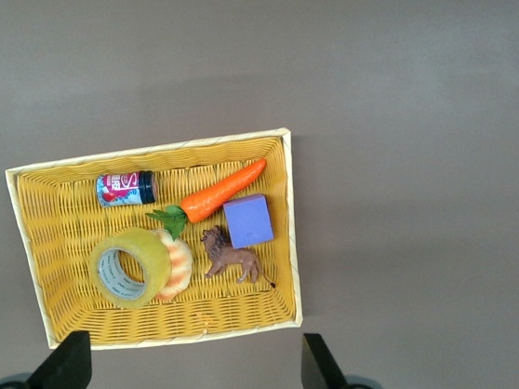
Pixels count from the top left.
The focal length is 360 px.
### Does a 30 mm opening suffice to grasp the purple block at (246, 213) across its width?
No.

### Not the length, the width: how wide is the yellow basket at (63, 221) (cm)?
38

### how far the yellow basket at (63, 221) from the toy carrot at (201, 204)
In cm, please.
22

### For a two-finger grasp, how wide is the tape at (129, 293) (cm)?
12

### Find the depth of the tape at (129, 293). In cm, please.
54

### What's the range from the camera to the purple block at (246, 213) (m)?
0.51

